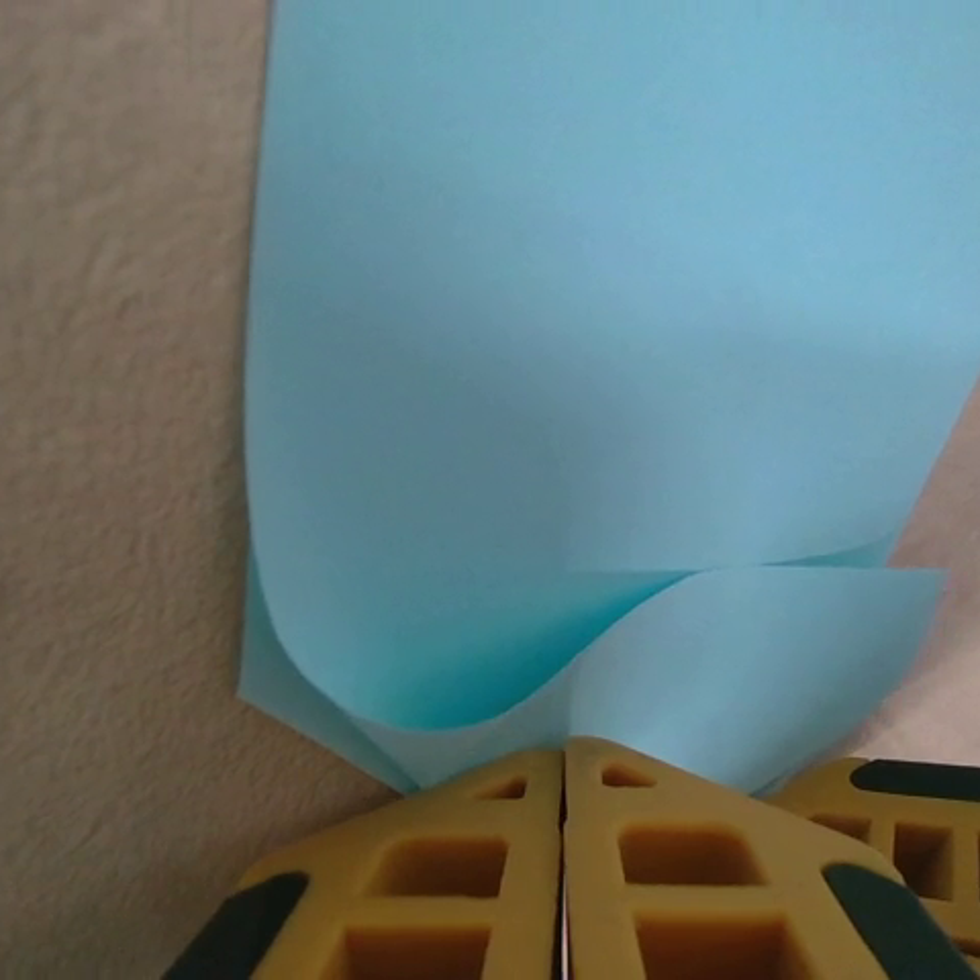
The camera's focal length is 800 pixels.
<question>I need the offset from my fingertips to the paper seen at (633,290) along my own left/right, up/down and forward/back axes. Reply in plain English.</question>
<answer>Looks like 1 cm right, 6 cm up and 0 cm back.</answer>
